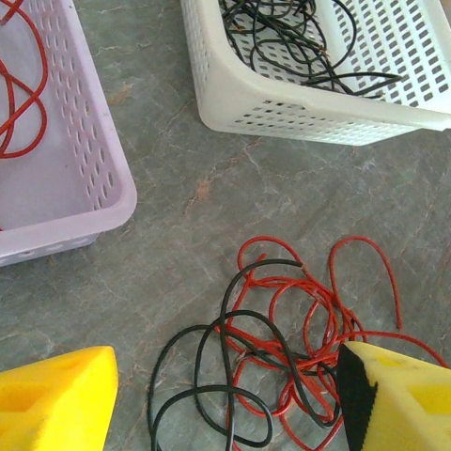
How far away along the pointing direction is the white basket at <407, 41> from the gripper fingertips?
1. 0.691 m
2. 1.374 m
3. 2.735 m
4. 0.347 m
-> 4. 0.347 m
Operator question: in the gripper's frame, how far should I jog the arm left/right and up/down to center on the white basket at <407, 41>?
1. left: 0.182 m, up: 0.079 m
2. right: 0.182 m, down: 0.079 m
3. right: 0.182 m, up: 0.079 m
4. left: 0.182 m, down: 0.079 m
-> 3. right: 0.182 m, up: 0.079 m
